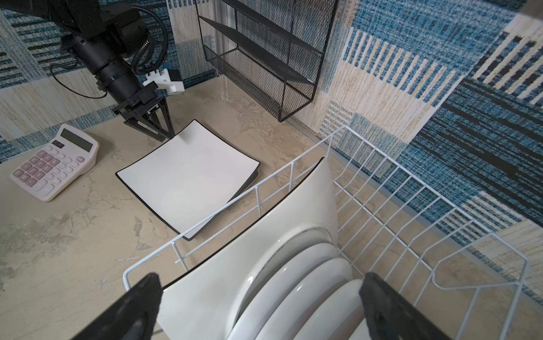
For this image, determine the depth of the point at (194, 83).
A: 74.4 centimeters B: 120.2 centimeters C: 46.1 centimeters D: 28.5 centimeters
A
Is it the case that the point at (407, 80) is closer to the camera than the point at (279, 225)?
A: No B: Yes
A
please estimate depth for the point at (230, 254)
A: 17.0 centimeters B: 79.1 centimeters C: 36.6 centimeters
A
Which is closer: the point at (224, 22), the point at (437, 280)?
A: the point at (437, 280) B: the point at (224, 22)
A
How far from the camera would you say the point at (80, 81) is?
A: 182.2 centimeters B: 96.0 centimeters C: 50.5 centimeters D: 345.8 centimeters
C
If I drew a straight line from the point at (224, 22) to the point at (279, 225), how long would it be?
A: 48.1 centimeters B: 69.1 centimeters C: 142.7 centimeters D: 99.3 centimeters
B
